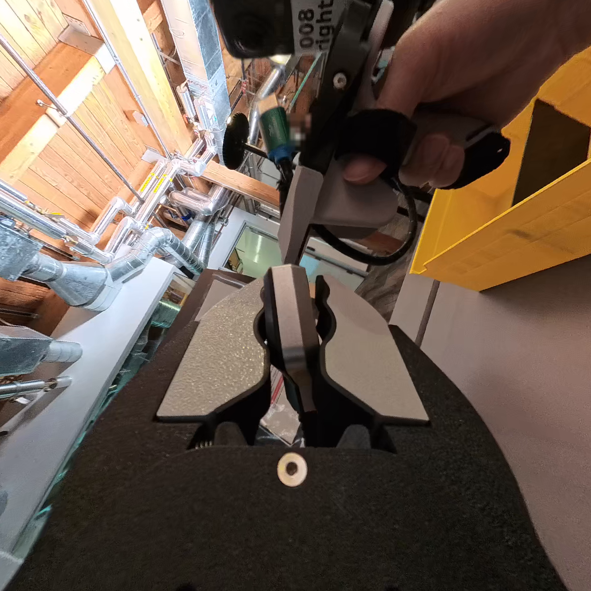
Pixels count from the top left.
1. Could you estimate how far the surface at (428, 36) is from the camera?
Somewhere near 11.3 cm.
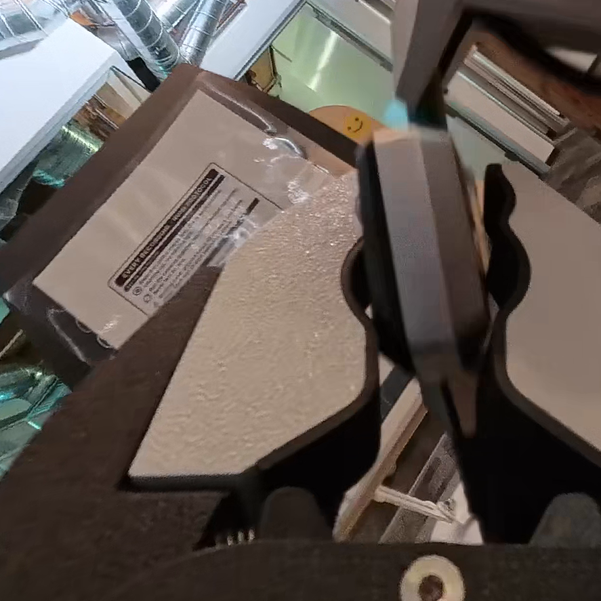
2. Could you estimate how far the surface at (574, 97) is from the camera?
Somewhere near 264.8 cm.
